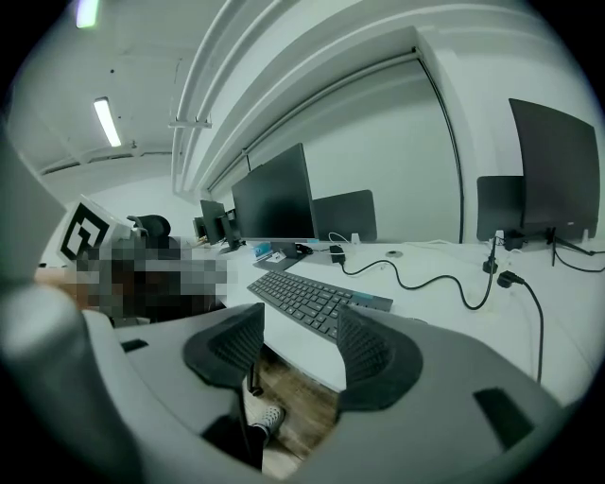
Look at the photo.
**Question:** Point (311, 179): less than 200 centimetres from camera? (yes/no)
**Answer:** Yes

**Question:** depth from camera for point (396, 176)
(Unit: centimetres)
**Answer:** Looks like 68.2 centimetres.

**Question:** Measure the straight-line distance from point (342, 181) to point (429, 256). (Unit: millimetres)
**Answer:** Around 698 millimetres, point to point.

